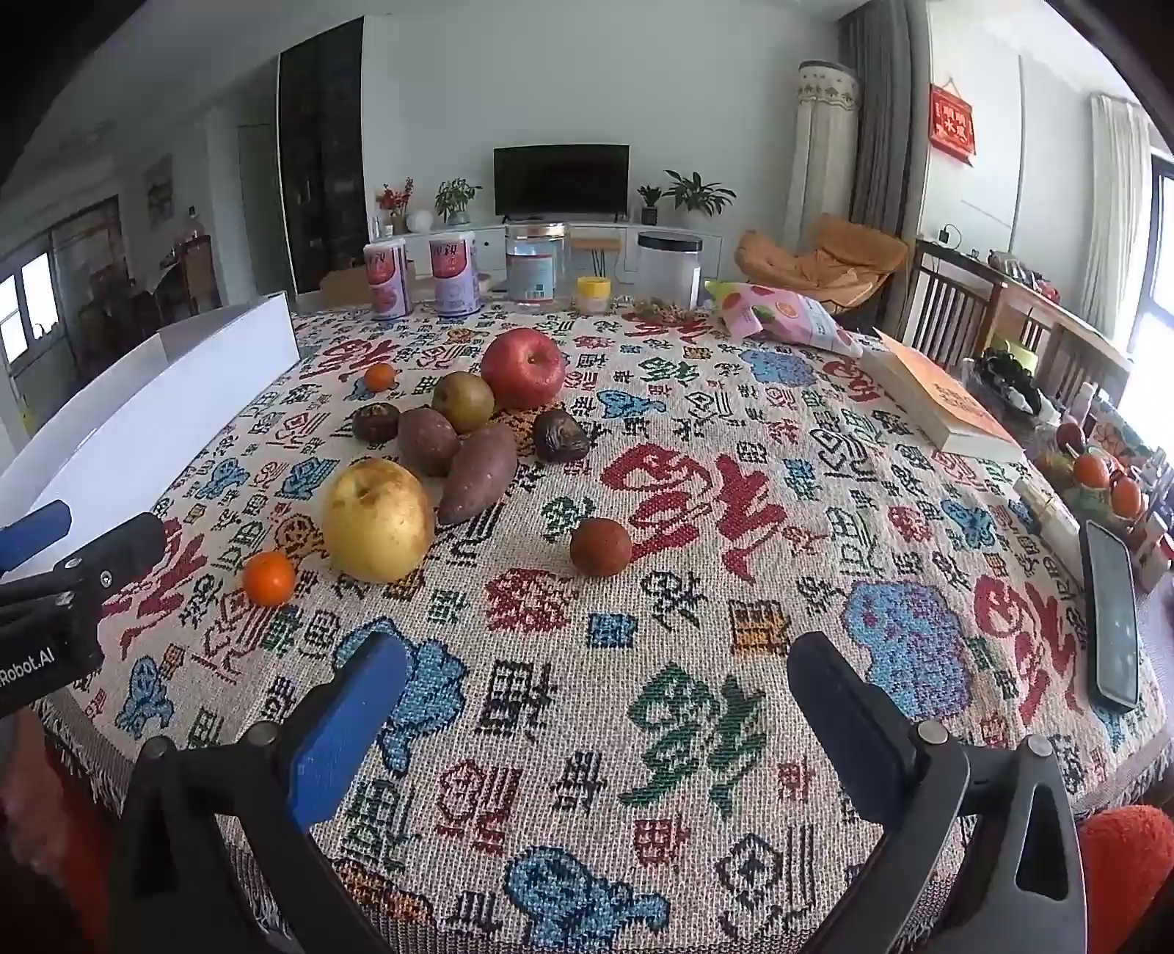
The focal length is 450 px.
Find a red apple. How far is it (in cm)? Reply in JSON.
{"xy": [523, 368], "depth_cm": 33.0}
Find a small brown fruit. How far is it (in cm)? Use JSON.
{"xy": [600, 547], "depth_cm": 22.3}
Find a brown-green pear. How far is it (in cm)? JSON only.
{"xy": [463, 401], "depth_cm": 31.2}
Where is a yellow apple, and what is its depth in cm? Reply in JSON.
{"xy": [376, 519], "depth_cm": 20.0}
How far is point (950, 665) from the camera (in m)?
0.180
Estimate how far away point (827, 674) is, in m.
0.083
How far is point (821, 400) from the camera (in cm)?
39.3
